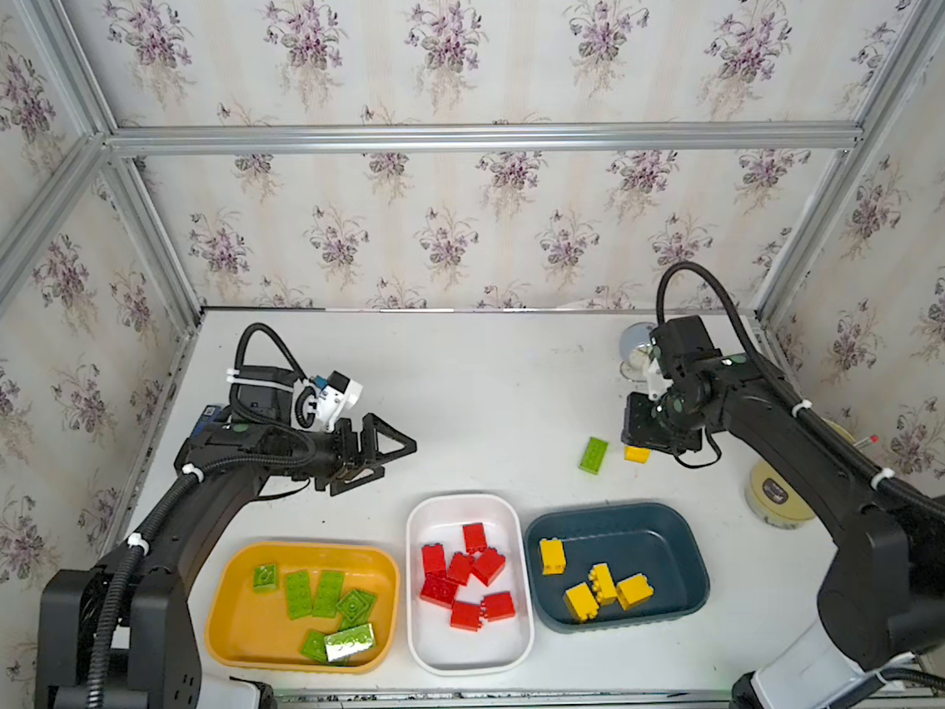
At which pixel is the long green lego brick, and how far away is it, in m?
(299, 584), 0.866 m
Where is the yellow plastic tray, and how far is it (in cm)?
(249, 627), 83.3 cm
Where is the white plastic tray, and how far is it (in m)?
(470, 553), 0.899 m
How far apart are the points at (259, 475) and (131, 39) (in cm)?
73.6
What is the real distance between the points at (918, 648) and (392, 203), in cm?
97.3
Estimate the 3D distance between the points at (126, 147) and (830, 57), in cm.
110.1
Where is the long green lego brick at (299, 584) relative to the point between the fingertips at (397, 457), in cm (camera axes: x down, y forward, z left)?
18.7, 5.0, 14.5
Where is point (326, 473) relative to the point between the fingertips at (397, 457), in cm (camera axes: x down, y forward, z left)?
0.9, -7.3, 7.9
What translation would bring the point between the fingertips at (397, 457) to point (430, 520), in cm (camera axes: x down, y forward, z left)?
10.4, 8.2, -3.9
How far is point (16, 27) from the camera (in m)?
0.790
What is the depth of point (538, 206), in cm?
113.2
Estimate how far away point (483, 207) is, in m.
1.137
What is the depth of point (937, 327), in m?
0.875
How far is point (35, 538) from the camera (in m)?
0.824
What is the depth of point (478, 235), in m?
1.177
